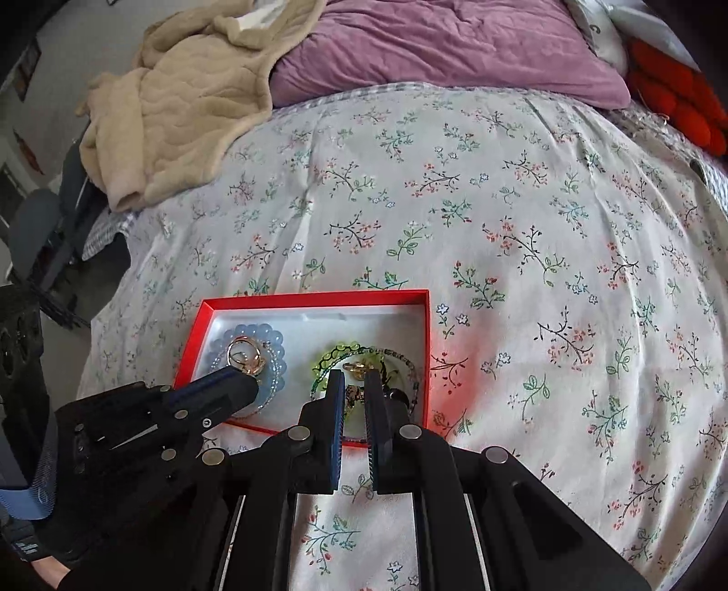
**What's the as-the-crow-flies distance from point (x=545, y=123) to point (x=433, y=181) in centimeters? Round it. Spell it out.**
twenty centimetres

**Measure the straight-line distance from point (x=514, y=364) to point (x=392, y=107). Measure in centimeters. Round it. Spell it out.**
thirty-six centimetres

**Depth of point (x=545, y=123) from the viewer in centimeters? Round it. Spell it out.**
twenty-four centimetres

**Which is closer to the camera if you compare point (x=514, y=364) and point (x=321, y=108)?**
point (x=514, y=364)

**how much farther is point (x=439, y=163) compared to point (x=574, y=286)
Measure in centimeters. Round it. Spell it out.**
ten centimetres

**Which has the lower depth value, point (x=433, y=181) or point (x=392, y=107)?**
point (x=433, y=181)

